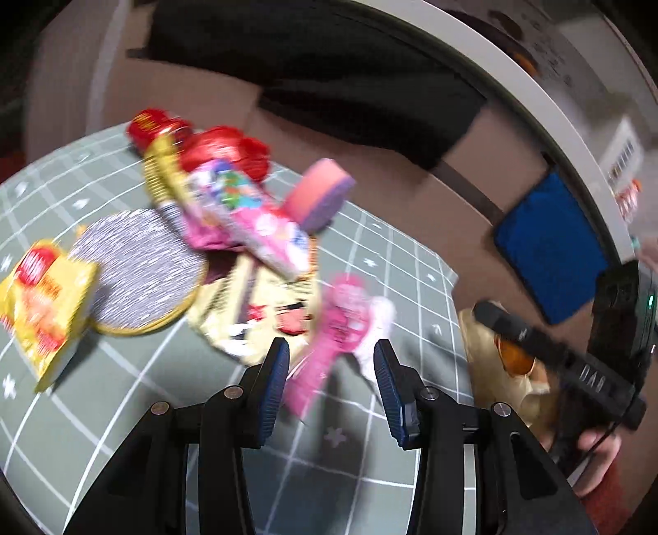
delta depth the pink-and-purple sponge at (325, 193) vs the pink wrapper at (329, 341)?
1.6 in
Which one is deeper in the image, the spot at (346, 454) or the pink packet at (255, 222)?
The pink packet at (255, 222)
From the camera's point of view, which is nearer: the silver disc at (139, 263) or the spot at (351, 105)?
The silver disc at (139, 263)
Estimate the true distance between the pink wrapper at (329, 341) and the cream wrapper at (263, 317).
1.8 in
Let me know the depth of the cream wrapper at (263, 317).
6.4 in
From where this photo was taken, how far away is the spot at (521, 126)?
9.8 in
